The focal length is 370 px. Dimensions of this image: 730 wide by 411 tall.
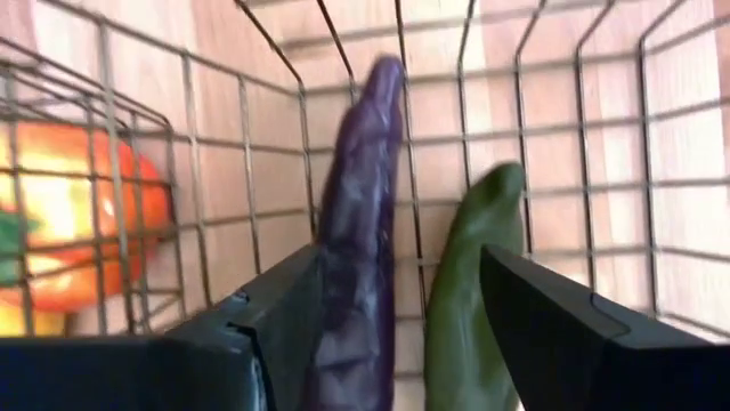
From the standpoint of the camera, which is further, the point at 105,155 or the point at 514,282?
the point at 105,155

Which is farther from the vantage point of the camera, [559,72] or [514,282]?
[559,72]

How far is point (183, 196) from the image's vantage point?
0.632 feet

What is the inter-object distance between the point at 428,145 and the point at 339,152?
49mm

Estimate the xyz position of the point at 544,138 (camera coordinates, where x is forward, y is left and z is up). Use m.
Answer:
(0.166, -0.082, 0.030)

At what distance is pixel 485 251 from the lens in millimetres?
102

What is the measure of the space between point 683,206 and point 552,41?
0.301ft

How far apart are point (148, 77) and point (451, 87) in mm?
157

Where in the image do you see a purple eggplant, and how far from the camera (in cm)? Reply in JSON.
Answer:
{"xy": [361, 217], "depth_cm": 14.5}

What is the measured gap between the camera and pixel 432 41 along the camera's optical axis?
0.562ft

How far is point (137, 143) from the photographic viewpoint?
195 mm

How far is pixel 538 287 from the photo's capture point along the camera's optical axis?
0.076 metres

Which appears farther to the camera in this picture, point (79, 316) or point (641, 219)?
point (79, 316)

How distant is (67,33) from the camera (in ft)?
0.656

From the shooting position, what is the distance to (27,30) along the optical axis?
0.667 feet

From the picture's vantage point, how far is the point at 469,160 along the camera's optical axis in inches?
6.74

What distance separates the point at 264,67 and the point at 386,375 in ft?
0.502

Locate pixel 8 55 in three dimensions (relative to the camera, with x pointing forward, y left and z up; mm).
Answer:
(206, 201, 85)
